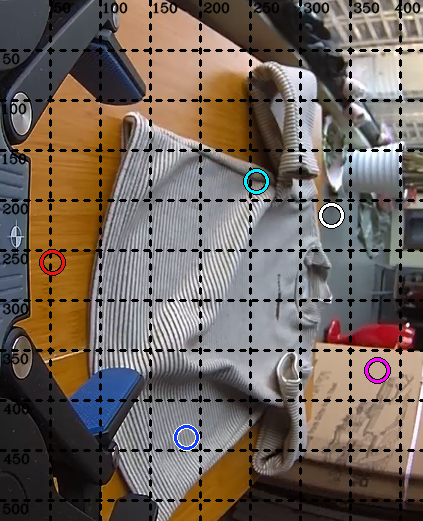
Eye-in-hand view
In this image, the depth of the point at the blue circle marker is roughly thirty-five centimetres.
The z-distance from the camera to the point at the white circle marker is two hundred thirty-two centimetres.
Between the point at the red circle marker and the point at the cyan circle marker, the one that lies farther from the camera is the point at the cyan circle marker.
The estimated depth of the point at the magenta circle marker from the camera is one hundred ten centimetres.
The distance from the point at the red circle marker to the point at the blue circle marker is twenty-one centimetres.
